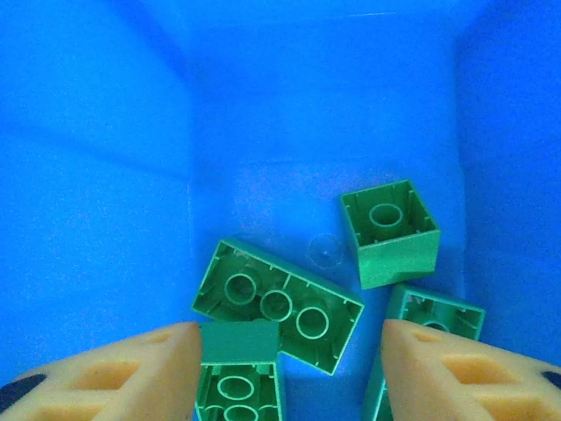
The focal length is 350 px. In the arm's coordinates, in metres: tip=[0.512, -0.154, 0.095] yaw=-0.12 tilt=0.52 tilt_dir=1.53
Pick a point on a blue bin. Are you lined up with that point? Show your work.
Blue bin: at (170, 126)
Where the gripper would land: (294, 307)
Error right in the image ≈ -0.049 m
Error up in the image ≈ 0.073 m
Image right, in the arm's axes = (cos(yaw), sin(yaw)) = (cos(-0.12), sin(-0.12)) = (0.993, -0.120)
Image up, in the arm's axes = (-sin(yaw), cos(yaw)) = (0.120, 0.993)
Move = error right × image right + error up × image up = -0.049 × (0.993, -0.120) + 0.073 × (0.120, 0.993) = (-0.040, 0.078) m
Goal = tip + move = (0.512, -0.154) + (-0.040, 0.078) = (0.472, -0.076) m
Length of the move = √((-0.040)² + 0.078²) = 0.088 m
Lined up (within 0.02 m)? 0.088 ≥ 0.02, so no
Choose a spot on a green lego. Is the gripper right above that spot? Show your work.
Green lego: at (394, 234)
Where the gripper would land: (294, 307)
Error right in the image ≈ 0.041 m
Error up in the image ≈ 0.029 m
Image right, in the arm's axes = (cos(yaw), sin(yaw)) = (cos(-0.12), sin(-0.12)) = (0.993, -0.120)
Image up, in the arm's axes = (-sin(yaw), cos(yaw)) = (0.120, 0.993)
Move = error right × image right + error up × image up = 0.041 × (0.993, -0.120) + 0.029 × (0.120, 0.993) = (0.044, 0.024) m
Goal = tip + move = (0.512, -0.154) + (0.044, 0.024) = (0.556, -0.130) m
Length of the move = √(0.044² + 0.024²) = 0.050 m
Lined up (within 0.02 m)? 0.050 ≥ 0.02, so no
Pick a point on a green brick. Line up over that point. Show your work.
Green brick: at (242, 381)
Where the gripper would land: (294, 307)
Error right in the image ≈ -0.019 m
Error up in the image ≈ -0.025 m
Image right, in the arm's axes = (cos(yaw), sin(yaw)) = (cos(-0.12), sin(-0.12)) = (0.993, -0.120)
Image up, in the arm's axes = (-sin(yaw), cos(yaw)) = (0.120, 0.993)
Move = error right × image right + error up × image up = -0.019 × (0.993, -0.120) + (-0.025) × (0.120, 0.993) = (-0.022, -0.023) m
Goal = tip + move = (0.512, -0.154) + (-0.022, -0.023) = (0.490, -0.177) m
Length of the move = √((-0.022)² + (-0.023)²) = 0.032 m
Already lined up (within 0.02 m)? 0.032 ≥ 0.02, so no
